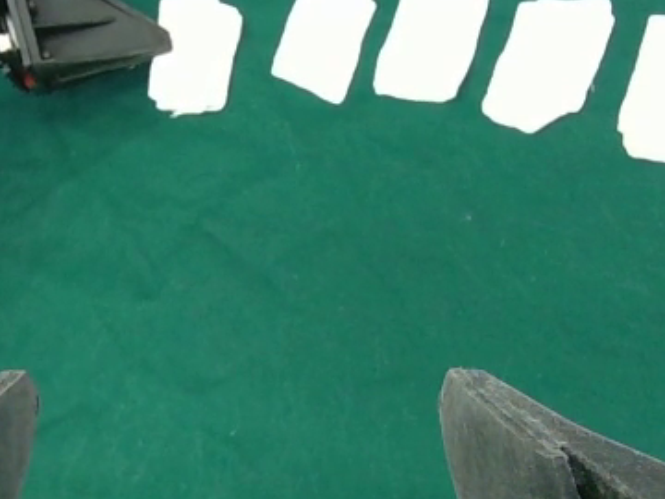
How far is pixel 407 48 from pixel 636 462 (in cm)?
34.8

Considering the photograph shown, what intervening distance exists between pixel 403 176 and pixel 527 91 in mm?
75

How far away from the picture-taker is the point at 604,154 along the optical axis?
1.214 feet

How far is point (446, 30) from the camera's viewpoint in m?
0.411

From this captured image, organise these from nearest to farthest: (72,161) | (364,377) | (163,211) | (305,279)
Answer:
(364,377)
(305,279)
(163,211)
(72,161)

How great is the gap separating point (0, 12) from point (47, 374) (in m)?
0.209

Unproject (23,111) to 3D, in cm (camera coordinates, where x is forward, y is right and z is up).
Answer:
(48.6, -21.2, 9.4)

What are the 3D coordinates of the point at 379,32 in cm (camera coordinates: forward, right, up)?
(42.5, 2.6, 12.3)

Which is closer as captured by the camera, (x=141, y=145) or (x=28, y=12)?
(x=28, y=12)

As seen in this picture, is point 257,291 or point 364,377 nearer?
point 364,377

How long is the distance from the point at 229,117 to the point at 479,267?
174mm

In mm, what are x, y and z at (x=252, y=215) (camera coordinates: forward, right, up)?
(414, -46, 19)

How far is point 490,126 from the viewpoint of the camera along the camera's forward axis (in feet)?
1.279

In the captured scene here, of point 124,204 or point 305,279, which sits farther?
point 124,204

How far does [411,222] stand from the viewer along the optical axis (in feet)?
1.268

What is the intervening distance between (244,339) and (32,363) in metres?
0.140

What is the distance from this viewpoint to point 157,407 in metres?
0.393

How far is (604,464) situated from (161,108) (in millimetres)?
404

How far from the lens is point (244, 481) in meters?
0.367

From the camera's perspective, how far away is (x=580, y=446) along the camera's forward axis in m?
0.100

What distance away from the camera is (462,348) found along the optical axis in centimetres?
36.0

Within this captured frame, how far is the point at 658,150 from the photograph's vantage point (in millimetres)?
363

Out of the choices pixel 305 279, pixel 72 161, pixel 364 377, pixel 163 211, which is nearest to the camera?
pixel 364 377
